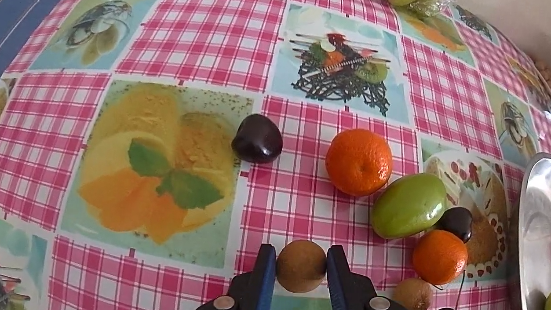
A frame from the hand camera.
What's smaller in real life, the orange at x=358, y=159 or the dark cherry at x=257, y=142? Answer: the dark cherry
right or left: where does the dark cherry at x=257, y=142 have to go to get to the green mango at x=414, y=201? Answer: right
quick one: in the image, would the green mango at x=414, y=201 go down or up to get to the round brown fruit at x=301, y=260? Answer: down
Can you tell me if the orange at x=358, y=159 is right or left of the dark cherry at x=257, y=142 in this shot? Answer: right
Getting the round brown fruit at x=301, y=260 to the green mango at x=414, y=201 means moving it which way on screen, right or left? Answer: right
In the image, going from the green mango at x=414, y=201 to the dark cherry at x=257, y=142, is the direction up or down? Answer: up
